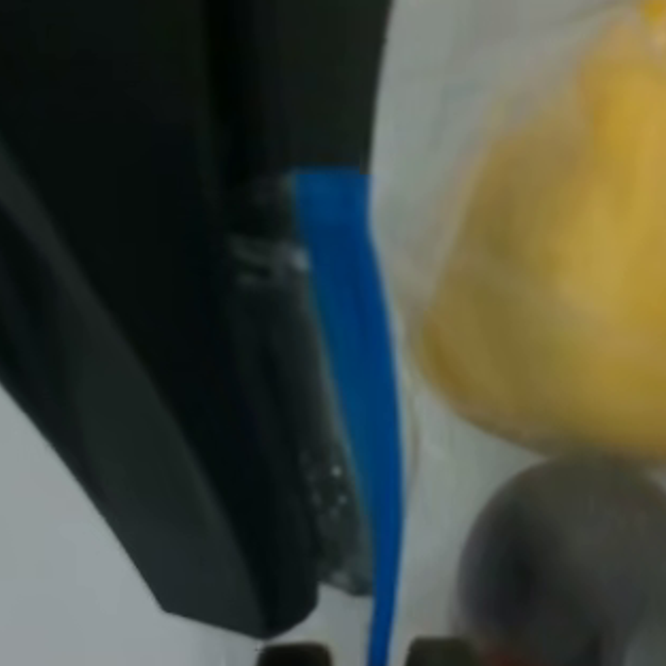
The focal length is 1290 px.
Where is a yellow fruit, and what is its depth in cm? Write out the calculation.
Position in the image: (596, 315)
Edges: (582, 442), (633, 11)
Span in the image = sqrt((633 - 582)^2 + (442 - 11)^2) = 434 px
Real span: about 7.5 cm
Distance = focal length * real span / span in the image = 1290 * 7.5 / 434 = 22.3 cm
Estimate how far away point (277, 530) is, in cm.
12.4
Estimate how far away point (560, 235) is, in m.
0.21
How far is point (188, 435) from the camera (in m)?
0.12
